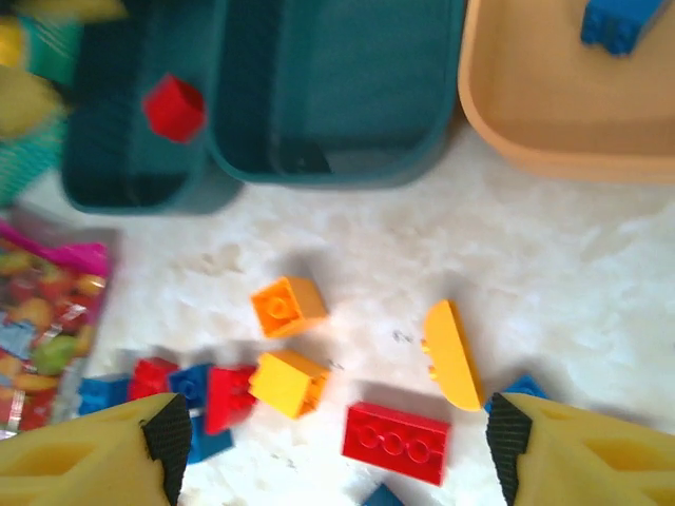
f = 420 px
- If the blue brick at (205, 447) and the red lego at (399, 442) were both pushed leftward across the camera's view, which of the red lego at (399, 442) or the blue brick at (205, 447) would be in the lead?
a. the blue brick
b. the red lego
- a.
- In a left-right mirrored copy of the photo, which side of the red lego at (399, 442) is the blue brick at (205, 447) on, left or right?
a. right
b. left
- a.
